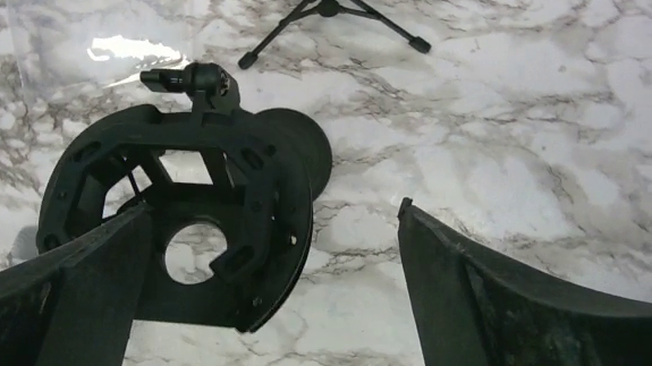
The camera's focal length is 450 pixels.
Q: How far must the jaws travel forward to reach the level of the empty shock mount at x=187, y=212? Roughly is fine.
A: About 0.04 m.
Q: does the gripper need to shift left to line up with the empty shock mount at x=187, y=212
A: yes
